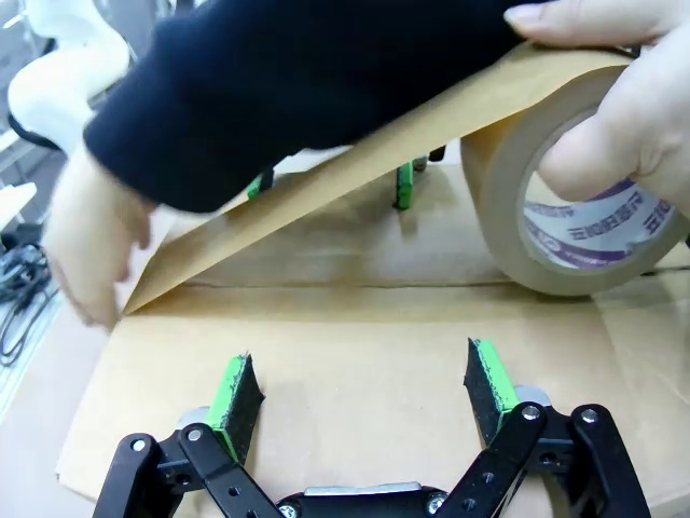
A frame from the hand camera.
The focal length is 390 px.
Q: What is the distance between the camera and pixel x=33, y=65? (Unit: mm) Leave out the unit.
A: 397
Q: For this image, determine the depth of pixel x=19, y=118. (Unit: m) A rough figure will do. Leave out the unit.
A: 0.41
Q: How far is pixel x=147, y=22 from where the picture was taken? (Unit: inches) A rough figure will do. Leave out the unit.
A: 140
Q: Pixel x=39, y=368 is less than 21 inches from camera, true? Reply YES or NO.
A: YES
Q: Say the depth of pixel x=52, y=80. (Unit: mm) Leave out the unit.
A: 424
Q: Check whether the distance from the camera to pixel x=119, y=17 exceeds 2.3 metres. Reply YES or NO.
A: YES
